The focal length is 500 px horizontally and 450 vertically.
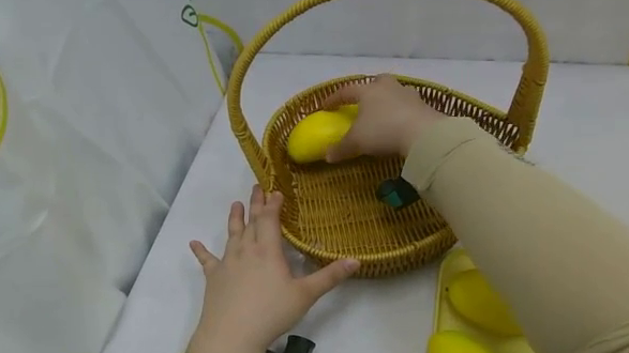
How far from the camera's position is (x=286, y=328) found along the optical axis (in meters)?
0.416

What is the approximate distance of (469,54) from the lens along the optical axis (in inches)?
26.85

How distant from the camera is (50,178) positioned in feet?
1.229

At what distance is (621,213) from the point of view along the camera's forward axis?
544 millimetres

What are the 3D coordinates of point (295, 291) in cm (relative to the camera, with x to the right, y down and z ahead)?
(-1.6, 11.0, 42.6)

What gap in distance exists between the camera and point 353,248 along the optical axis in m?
0.535

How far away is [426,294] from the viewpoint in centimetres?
50.6

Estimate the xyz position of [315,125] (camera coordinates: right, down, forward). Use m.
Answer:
(0.000, -0.063, 0.582)

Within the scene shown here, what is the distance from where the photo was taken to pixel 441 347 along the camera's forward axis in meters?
0.434

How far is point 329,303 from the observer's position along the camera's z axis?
513 mm

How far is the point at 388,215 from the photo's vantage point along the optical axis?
55.7 centimetres

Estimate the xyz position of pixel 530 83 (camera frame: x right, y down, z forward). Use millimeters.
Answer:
(173, -83, 447)

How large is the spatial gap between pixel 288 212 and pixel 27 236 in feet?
0.957
